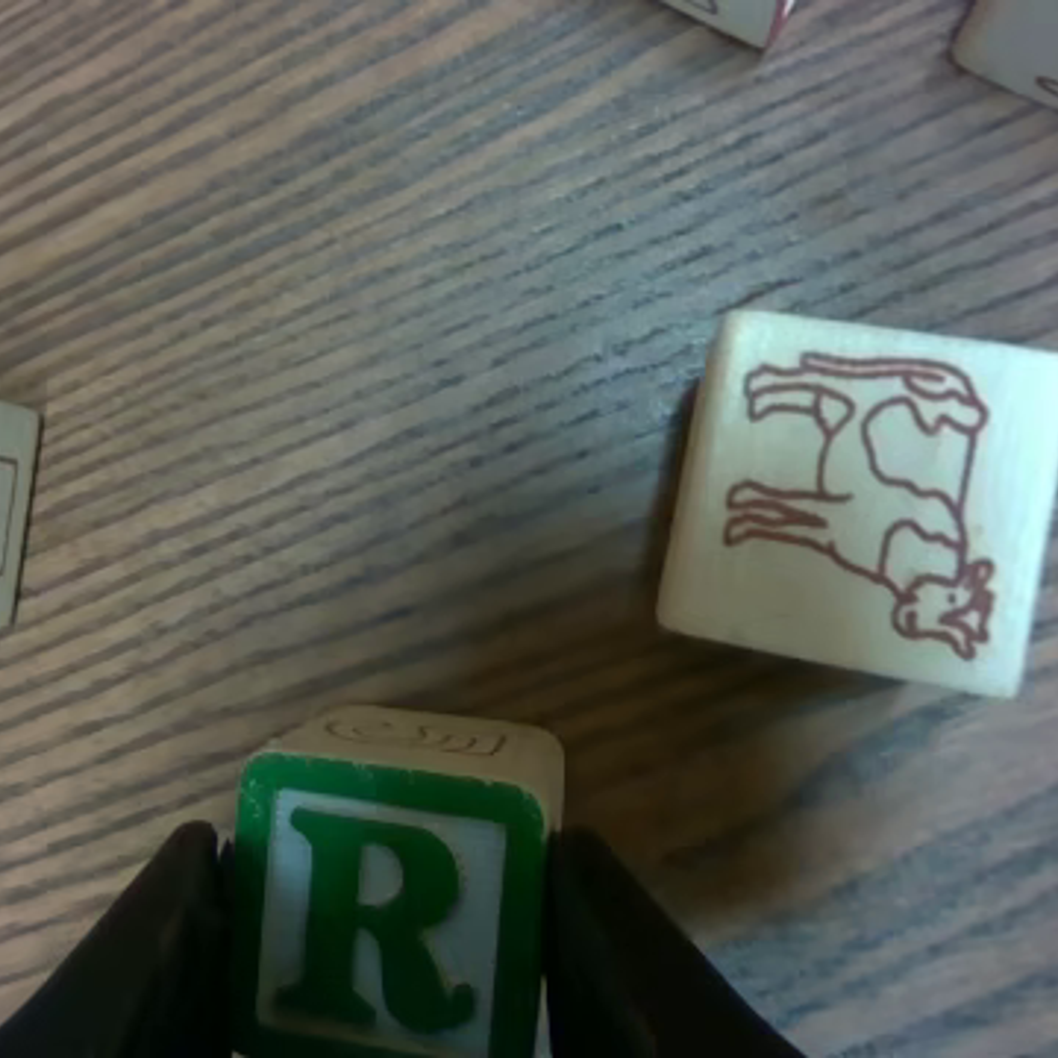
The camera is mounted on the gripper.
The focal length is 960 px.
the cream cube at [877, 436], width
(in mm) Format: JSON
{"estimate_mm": 30}
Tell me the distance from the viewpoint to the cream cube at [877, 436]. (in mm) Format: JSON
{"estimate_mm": 82}
